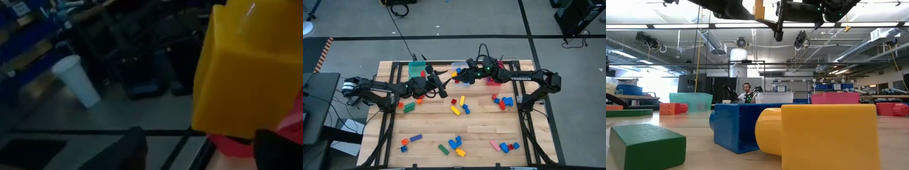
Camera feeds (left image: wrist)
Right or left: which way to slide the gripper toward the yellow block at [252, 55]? right
